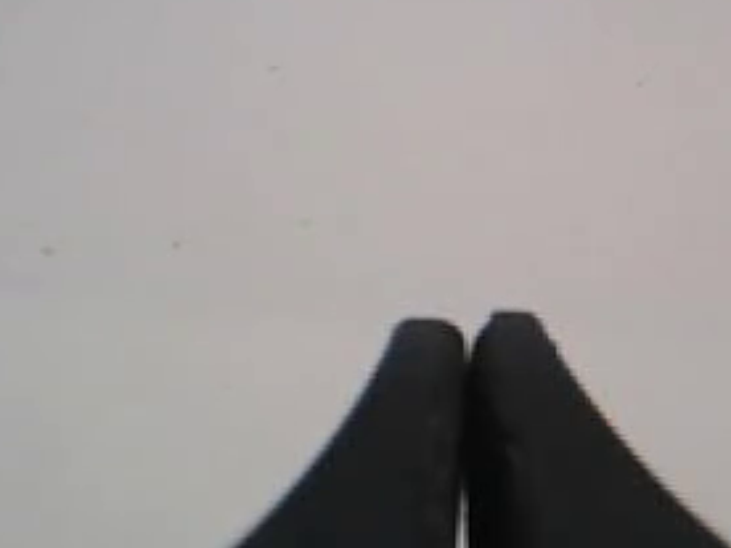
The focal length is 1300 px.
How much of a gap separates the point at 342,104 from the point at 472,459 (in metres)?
0.461

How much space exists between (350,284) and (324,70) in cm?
15.6

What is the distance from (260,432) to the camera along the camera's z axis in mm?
397

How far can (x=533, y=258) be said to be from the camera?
469 mm

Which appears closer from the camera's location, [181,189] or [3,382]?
[3,382]

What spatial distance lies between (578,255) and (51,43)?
26.5 centimetres

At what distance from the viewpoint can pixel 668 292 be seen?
0.456 metres

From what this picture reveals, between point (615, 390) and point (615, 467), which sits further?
point (615, 390)

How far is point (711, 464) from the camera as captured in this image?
15.40 inches

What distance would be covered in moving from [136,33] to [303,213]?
0.537 ft

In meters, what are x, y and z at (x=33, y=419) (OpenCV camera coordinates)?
(-0.097, 0.042, 0.401)

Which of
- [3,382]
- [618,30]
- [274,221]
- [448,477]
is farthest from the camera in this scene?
[618,30]

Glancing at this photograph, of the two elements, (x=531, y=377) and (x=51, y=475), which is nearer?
(x=531, y=377)

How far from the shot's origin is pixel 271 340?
0.431m

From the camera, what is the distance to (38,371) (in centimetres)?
41.7

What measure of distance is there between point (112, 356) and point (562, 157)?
0.663ft

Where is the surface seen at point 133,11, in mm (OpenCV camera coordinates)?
(-110, -124, 616)

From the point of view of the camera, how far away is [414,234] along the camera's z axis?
0.479 metres

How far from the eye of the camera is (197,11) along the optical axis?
2.030 feet

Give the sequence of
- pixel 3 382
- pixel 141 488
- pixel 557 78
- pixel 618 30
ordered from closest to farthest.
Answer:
pixel 141 488
pixel 3 382
pixel 557 78
pixel 618 30

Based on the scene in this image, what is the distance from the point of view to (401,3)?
0.636 m

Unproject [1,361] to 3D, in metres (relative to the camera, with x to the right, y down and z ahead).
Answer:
(-0.112, 0.026, 0.420)

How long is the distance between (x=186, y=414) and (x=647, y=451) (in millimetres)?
138
